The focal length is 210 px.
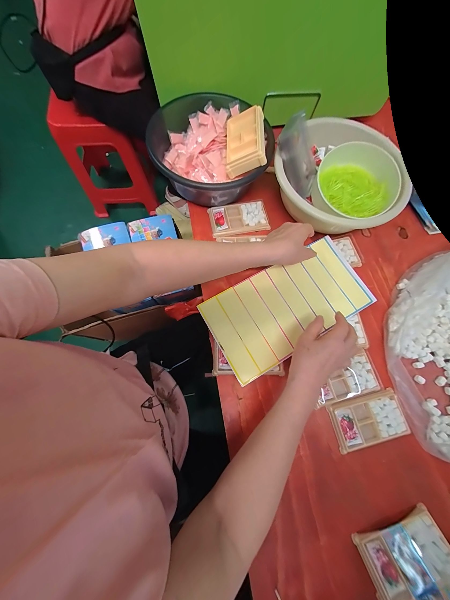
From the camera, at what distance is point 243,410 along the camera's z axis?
0.389 meters

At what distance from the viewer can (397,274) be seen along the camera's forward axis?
485mm

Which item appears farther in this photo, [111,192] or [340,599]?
[111,192]

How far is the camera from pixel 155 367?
448 mm

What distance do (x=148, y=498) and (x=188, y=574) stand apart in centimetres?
7.6

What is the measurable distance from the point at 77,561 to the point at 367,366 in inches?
18.44

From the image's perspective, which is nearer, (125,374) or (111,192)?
(125,374)

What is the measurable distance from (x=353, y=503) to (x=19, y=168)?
215.0 centimetres

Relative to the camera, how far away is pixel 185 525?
264 mm

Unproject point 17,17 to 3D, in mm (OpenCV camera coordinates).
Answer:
(-1379, -1880, 1382)

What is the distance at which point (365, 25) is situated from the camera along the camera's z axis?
49.0 cm

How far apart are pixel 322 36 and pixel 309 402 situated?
799 millimetres

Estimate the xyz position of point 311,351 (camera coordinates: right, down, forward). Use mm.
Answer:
(131, 78, 317)

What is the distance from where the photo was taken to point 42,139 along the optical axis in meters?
1.224

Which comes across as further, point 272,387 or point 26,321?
point 272,387

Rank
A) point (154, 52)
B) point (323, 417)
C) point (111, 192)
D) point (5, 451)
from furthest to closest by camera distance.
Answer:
1. point (111, 192)
2. point (154, 52)
3. point (323, 417)
4. point (5, 451)

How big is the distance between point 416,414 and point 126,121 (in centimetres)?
123.3

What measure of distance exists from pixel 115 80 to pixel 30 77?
2.706 feet

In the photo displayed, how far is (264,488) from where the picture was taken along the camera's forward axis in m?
0.257

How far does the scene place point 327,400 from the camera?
0.392 meters

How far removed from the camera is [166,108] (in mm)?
460

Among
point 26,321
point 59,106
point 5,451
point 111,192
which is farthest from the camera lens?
point 111,192

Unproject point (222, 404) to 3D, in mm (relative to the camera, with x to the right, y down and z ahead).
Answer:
(-4, 195, 388)
